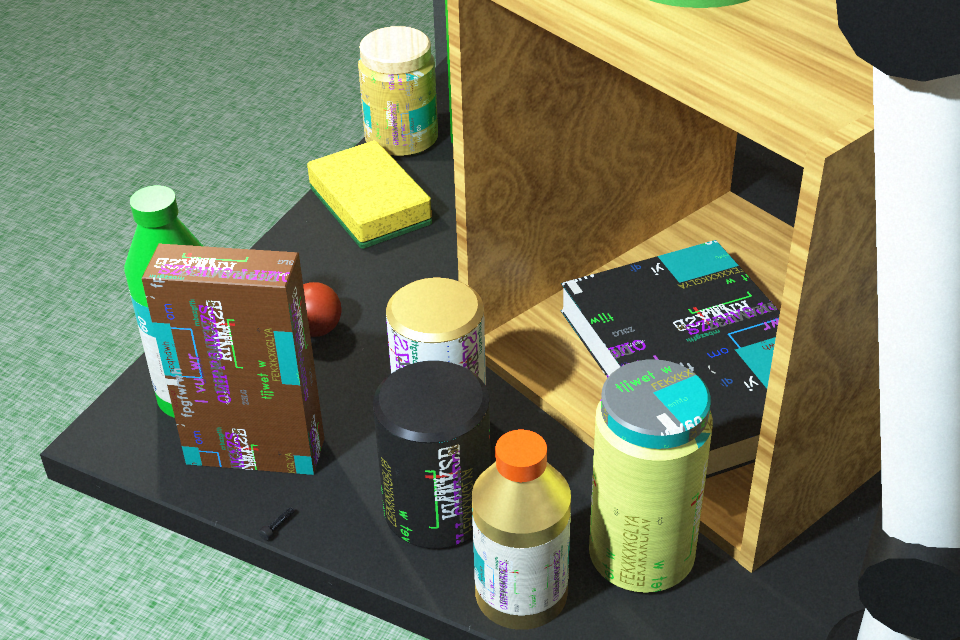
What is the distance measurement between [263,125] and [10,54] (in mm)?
686

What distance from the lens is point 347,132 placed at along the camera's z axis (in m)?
2.773

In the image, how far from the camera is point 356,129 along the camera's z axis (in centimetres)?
278.1

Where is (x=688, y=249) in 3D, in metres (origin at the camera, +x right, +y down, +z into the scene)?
(0.167, -0.056, 1.076)

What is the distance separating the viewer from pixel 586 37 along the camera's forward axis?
2.521ft

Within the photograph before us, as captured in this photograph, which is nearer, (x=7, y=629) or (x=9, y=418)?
(x=7, y=629)

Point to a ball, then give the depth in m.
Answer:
(321, 308), 1.038 m

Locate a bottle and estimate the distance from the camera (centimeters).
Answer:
[521, 534], 79.1 centimeters

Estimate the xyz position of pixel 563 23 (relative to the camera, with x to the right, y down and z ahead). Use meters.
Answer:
(0.048, -0.171, 0.779)

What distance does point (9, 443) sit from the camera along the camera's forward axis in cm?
212.2

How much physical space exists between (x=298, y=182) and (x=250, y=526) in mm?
1781

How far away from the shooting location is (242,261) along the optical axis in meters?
0.861

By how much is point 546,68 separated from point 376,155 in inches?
11.94

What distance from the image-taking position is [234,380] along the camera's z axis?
90.1cm

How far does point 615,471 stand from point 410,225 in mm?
423

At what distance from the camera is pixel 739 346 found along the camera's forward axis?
0.988m

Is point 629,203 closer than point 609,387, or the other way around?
point 609,387

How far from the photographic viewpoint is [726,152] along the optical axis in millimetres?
1148

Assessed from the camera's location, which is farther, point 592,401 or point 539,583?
point 592,401
